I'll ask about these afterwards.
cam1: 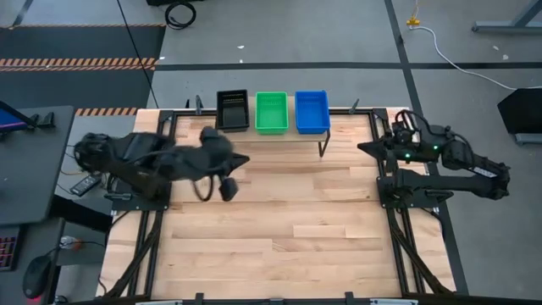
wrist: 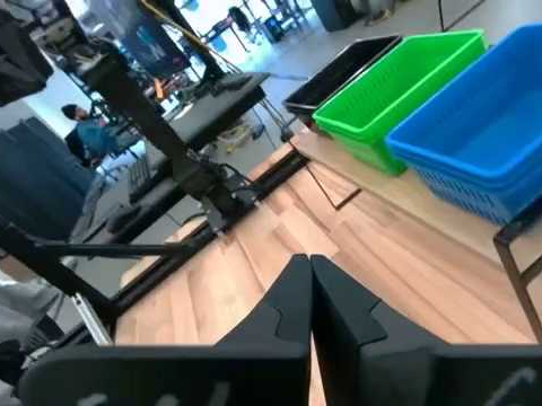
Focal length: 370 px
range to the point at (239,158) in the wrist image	317.0 cm
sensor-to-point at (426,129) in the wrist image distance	30.0 cm
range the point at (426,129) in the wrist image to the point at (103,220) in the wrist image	116.3 cm
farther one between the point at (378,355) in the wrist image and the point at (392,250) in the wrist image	the point at (392,250) in the wrist image
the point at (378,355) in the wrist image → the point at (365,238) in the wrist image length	51.9 cm
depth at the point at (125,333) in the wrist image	77.5 cm
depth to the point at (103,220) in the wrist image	123.2 cm
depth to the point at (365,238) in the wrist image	55.6 cm
